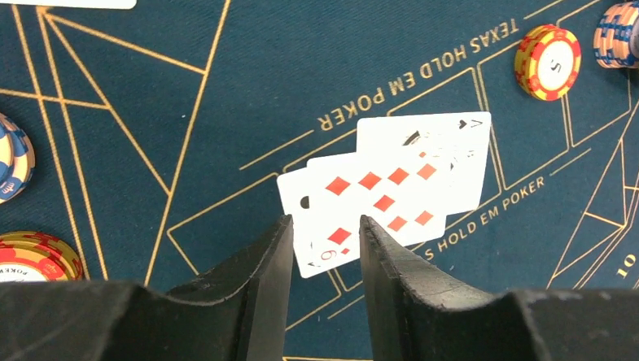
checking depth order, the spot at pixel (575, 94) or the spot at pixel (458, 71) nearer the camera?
The spot at pixel (458, 71)
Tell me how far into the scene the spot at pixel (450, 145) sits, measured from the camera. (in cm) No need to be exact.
21 cm
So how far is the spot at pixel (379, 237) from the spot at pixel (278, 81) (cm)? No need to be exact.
9 cm
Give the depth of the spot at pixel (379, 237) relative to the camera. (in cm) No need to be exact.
11 cm
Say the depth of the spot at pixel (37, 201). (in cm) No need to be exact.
15 cm
